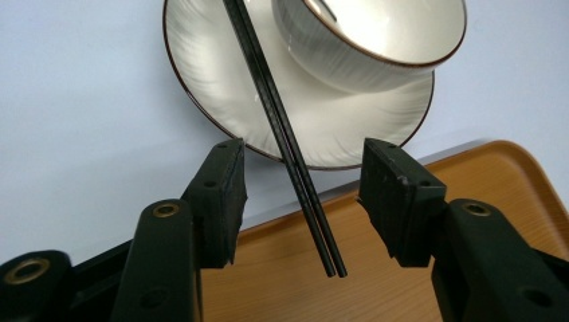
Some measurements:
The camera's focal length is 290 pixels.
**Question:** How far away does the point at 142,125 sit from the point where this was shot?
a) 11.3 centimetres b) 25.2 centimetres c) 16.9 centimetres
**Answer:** c)

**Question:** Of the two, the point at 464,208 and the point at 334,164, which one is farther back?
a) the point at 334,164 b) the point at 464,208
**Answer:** a)

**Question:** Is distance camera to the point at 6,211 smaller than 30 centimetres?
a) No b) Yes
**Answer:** b)

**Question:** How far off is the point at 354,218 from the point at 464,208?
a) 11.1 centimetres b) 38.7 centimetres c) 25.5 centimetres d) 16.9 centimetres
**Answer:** a)

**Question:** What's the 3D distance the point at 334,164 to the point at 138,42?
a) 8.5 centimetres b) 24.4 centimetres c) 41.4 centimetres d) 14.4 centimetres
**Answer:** d)

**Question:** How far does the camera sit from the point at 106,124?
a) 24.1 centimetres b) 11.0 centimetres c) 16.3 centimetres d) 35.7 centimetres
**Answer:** c)

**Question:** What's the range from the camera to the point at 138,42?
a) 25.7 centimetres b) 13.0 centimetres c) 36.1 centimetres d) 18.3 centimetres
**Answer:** d)

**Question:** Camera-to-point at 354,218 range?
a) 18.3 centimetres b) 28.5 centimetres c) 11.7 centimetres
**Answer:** a)

